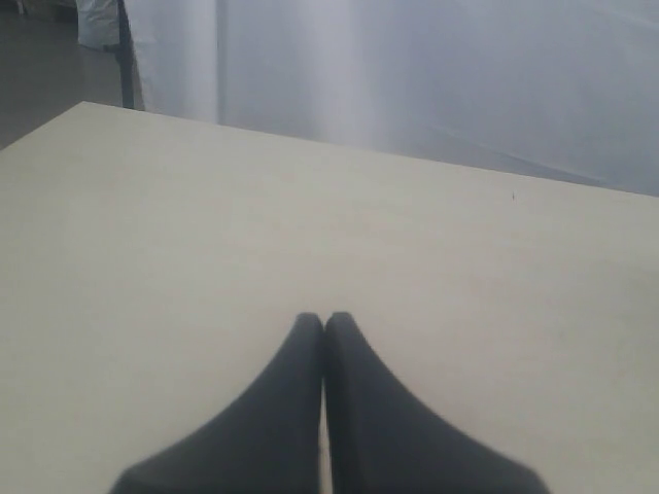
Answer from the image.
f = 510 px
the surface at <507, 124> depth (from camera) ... 98.3 centimeters
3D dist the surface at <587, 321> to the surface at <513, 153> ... 62.6 centimeters
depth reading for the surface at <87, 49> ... 309.4 centimeters
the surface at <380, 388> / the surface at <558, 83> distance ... 99.2 centimeters
